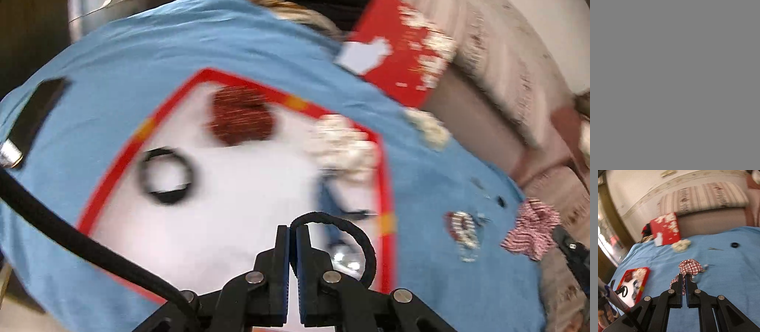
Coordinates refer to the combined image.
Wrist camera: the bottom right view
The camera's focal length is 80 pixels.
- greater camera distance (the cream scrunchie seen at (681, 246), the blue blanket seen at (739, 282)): the cream scrunchie
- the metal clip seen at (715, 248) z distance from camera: 381 mm
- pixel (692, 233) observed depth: 600 mm
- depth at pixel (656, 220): 571 mm
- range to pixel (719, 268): 282 mm
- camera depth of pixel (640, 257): 618 mm
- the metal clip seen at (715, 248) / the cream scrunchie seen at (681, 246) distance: 206 mm
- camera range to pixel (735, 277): 215 mm
